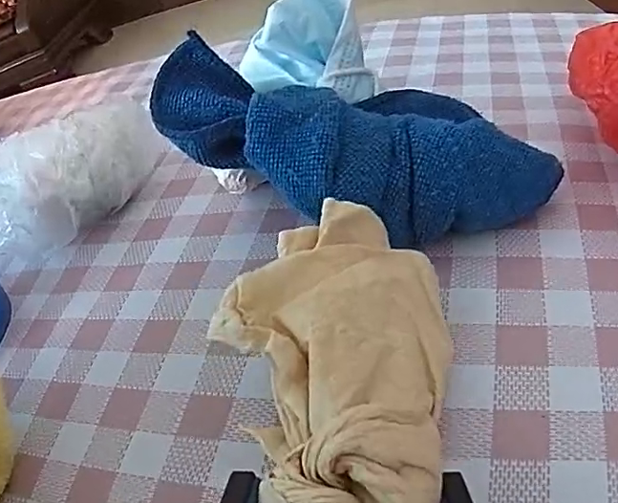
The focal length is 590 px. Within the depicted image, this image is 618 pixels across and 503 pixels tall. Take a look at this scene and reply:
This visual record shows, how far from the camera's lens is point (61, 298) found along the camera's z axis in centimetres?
22.5

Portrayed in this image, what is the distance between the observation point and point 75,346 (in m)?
0.201

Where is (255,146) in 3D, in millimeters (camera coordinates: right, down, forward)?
(-16, -31, 172)

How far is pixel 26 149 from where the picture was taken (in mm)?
232

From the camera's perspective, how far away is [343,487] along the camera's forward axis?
0.331 ft

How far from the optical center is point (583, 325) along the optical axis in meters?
0.155

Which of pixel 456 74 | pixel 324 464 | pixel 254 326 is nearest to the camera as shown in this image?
pixel 324 464

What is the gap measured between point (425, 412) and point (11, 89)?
85.57 inches

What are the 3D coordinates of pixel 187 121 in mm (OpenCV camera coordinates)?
(-38, -42, 181)

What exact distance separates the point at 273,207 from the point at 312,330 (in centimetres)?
11.5

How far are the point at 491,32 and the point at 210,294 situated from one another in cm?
24.7

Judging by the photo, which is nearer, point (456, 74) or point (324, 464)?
point (324, 464)

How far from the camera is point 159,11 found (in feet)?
7.990

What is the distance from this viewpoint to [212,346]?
0.183 meters

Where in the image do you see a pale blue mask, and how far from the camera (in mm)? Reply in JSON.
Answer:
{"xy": [308, 33], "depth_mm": 214}

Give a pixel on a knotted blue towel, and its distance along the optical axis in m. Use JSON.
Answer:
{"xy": [384, 148], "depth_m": 0.171}

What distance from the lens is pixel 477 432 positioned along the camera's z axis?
138 millimetres

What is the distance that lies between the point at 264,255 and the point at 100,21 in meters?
2.547

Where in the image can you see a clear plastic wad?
[69,177]

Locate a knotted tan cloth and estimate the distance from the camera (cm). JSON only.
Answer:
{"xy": [355, 368], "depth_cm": 11.9}

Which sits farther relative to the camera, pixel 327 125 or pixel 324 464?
pixel 327 125
